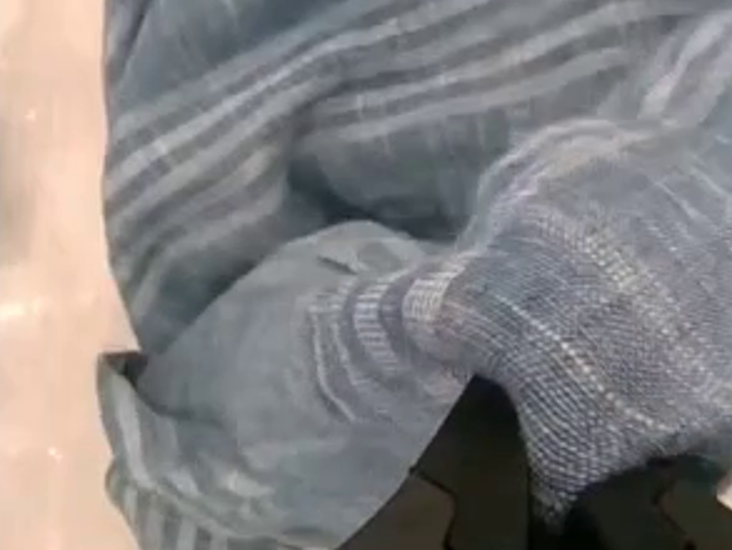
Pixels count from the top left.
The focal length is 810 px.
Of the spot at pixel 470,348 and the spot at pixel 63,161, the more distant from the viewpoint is the spot at pixel 63,161.
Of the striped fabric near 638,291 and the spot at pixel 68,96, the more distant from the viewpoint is the spot at pixel 68,96.
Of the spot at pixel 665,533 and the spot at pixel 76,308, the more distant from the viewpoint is the spot at pixel 76,308.
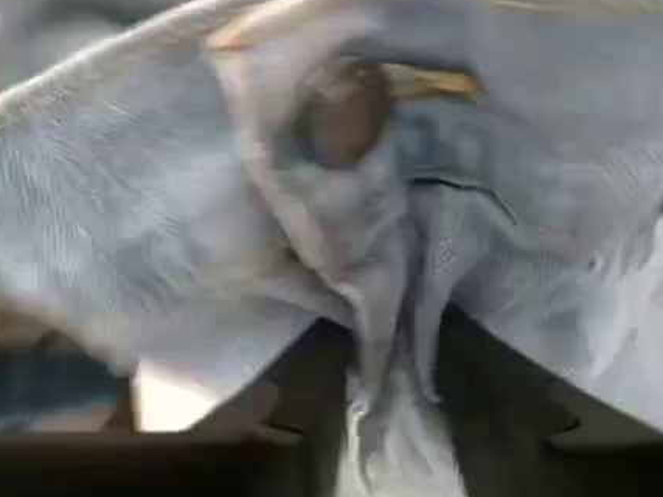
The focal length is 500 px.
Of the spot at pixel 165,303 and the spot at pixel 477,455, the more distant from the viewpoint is the spot at pixel 165,303.
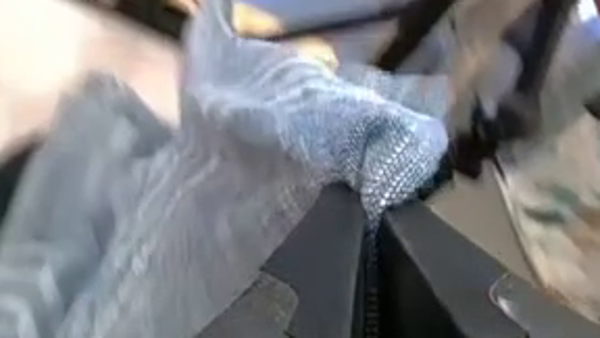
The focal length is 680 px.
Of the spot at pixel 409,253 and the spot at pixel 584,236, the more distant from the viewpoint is the spot at pixel 584,236.
